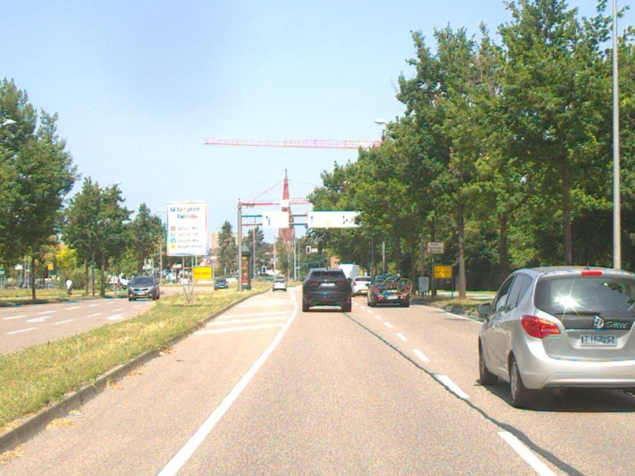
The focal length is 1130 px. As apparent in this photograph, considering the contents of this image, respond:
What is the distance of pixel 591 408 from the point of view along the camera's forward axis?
1256 centimetres

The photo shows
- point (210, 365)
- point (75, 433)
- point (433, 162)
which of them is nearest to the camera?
point (75, 433)

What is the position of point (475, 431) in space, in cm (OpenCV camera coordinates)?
(152, 178, 1079)

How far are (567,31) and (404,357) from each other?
1531 centimetres

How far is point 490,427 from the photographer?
11050 millimetres

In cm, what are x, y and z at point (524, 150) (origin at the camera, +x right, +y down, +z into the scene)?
(633, -253, 3421)

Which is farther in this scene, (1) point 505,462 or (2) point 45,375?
(2) point 45,375

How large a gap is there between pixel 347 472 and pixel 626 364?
4.51 m

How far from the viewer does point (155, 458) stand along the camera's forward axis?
9.22 m

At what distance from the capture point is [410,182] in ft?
185

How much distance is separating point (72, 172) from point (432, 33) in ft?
99.9

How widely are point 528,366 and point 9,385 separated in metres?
5.80

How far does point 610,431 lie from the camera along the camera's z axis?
1108 centimetres

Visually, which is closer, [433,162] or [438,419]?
[438,419]

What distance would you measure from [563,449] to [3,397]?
18.6ft

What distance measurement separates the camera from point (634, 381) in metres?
11.8

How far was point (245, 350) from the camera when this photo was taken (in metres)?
21.8

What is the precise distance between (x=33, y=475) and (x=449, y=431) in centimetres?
414

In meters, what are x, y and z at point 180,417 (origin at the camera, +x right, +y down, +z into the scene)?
(-1.46, 1.82, 12.02)

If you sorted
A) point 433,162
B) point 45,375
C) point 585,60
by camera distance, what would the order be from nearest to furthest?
point 45,375 → point 585,60 → point 433,162

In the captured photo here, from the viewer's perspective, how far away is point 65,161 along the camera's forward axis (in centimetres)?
7529

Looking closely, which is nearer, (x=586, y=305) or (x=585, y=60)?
(x=586, y=305)

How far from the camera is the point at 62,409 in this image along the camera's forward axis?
38.5ft
